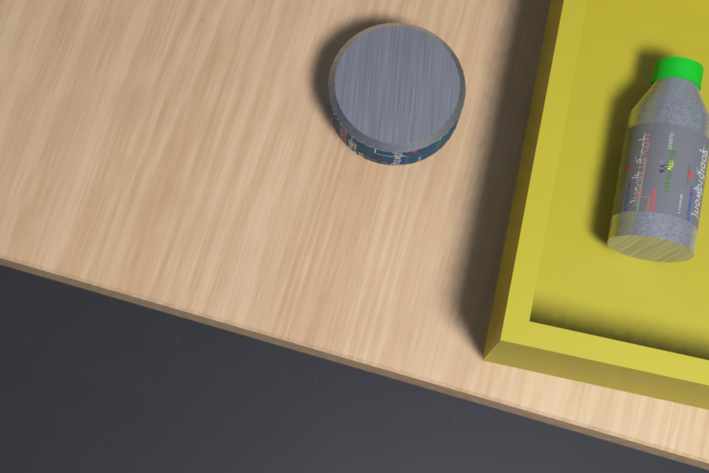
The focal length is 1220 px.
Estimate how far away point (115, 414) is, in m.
1.44
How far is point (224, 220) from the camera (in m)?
0.76
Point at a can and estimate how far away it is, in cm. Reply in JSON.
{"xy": [395, 93], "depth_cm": 74.8}
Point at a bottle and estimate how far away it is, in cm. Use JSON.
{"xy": [663, 167], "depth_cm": 72.1}
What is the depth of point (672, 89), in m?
0.74
